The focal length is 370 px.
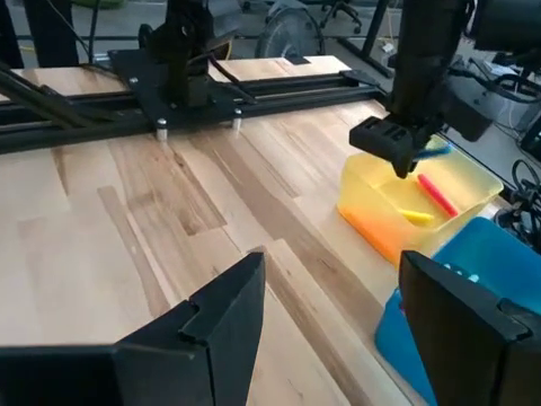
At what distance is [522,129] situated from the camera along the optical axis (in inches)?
106.80

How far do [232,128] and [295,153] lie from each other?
0.099 metres

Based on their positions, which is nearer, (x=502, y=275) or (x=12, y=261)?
(x=12, y=261)

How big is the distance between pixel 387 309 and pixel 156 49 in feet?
1.296

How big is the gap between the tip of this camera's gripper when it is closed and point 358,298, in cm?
26.7

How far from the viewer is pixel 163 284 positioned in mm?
330

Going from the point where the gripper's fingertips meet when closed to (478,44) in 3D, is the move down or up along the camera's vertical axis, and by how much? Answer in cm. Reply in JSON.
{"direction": "up", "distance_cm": 15.5}

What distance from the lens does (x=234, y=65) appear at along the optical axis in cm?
66.5

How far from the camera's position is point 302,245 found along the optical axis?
39.1 cm

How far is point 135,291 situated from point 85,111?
0.765 feet

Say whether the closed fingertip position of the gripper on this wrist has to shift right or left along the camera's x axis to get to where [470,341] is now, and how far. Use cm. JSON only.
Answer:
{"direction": "right", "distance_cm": 1.8}

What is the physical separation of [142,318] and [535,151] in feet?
9.880

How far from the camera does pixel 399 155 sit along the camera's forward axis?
1.106 feet

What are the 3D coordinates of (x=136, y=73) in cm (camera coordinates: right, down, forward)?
(-18.8, -18.3, 53.1)

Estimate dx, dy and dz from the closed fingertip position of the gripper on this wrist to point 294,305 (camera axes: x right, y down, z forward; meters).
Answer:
(0.003, 0.076, 0.229)

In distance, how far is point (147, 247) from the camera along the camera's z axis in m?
0.354

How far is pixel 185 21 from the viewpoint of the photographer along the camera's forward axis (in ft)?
1.365

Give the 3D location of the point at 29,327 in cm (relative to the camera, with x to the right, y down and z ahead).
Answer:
(-17.8, 9.3, 28.4)

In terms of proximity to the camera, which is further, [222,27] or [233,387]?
[222,27]

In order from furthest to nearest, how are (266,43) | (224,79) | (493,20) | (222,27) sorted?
(266,43) > (224,79) > (222,27) > (493,20)

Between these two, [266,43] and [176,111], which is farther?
[266,43]

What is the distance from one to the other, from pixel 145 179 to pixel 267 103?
0.779 ft

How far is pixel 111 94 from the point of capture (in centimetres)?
49.2

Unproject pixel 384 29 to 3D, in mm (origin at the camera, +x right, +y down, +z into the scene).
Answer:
(1137, -1722, 3519)

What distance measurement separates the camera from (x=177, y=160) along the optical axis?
0.452 meters

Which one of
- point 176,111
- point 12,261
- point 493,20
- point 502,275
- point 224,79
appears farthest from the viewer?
point 224,79

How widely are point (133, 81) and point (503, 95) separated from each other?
45.7cm
